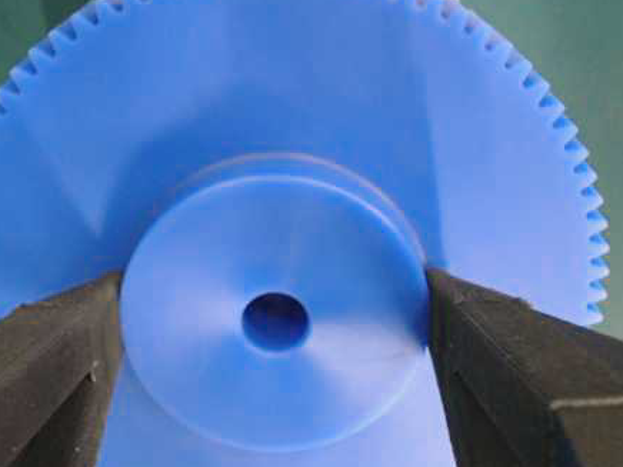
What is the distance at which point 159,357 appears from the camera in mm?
162

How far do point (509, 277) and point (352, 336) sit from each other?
35mm

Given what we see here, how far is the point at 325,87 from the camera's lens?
16.1 centimetres

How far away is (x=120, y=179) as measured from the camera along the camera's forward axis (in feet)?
0.543

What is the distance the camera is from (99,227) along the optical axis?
0.169m

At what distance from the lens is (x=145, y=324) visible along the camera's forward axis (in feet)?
0.523

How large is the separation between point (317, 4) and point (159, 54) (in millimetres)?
29

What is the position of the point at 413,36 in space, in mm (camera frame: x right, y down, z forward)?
(18, -34, 158)

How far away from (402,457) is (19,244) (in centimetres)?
8.6

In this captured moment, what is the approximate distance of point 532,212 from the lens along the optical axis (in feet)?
0.557

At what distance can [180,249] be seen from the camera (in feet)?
0.506

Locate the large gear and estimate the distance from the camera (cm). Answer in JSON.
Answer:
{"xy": [270, 270], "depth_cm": 15.6}

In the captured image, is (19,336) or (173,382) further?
(173,382)

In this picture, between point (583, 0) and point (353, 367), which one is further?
point (583, 0)

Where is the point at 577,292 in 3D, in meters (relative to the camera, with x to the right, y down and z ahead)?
(0.051, 0.011, 0.175)

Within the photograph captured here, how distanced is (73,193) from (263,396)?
0.051m

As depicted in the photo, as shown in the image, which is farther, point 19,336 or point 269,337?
point 269,337

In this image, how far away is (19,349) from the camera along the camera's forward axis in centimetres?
11.9
